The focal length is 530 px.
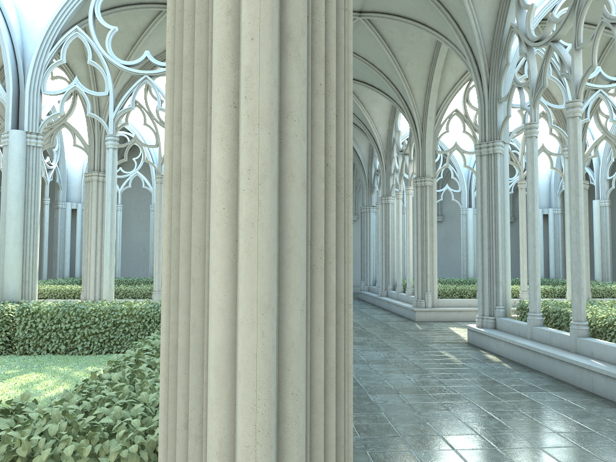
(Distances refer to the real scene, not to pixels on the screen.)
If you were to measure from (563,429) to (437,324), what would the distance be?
8847 millimetres

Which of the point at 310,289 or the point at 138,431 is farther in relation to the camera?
the point at 138,431

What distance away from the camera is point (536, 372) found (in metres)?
8.10

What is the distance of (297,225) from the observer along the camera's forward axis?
70.7 inches

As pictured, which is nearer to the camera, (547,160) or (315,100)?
(315,100)

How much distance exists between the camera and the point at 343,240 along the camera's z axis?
197cm

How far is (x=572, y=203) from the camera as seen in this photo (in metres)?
7.86

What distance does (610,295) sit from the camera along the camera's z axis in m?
16.1

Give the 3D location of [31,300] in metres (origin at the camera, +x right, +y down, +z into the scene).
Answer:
(-5.17, 1.30, 9.98)

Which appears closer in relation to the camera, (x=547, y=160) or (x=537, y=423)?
(x=537, y=423)

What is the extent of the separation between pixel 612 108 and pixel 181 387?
11.8 m

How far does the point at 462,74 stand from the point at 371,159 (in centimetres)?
854

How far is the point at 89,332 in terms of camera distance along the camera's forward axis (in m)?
9.01

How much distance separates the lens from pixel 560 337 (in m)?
8.13

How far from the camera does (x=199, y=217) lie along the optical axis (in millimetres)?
1861

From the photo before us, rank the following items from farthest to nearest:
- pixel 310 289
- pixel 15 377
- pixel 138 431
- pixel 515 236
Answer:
pixel 515 236
pixel 15 377
pixel 138 431
pixel 310 289

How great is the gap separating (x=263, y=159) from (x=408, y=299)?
51.1 feet

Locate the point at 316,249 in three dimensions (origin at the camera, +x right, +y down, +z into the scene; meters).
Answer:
(0.03, 0.06, 1.89)

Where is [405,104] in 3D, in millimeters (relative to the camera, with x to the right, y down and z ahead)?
(2827, -3685, 15523)

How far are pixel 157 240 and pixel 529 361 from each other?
10.0 meters

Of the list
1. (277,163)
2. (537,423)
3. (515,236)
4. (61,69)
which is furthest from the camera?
(515,236)

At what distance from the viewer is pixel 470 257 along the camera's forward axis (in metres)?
23.8

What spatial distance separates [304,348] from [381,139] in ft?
60.7
